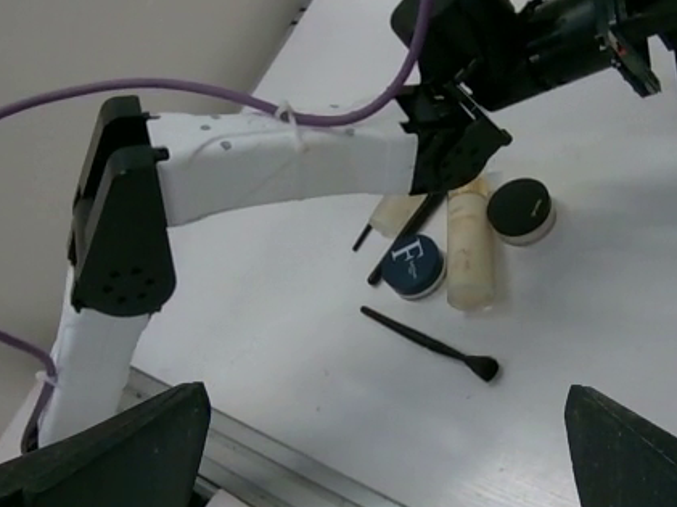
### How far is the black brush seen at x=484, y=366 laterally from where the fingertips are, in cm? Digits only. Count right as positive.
7.2

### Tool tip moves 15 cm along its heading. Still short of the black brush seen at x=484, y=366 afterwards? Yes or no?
Yes

